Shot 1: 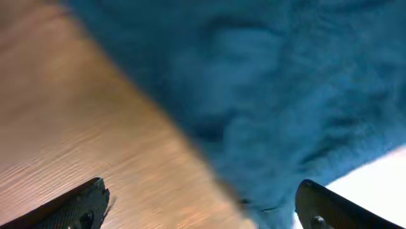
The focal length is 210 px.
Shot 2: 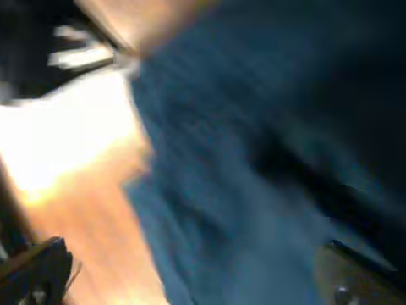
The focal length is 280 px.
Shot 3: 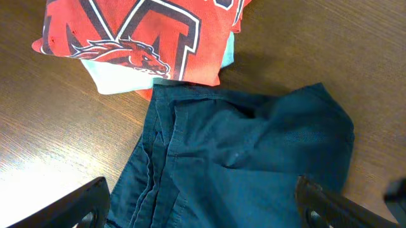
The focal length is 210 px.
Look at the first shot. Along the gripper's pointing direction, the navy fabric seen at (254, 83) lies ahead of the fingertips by 8.6 cm.
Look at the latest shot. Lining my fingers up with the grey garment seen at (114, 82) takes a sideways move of 10.1 cm left.
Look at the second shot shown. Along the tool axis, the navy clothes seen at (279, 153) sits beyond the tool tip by 10.3 cm.
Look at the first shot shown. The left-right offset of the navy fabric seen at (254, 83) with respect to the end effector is 4.2 cm right.
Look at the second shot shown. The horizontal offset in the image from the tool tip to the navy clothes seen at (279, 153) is 6.1 cm right.
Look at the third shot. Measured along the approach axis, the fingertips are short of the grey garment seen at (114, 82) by 15.5 cm.
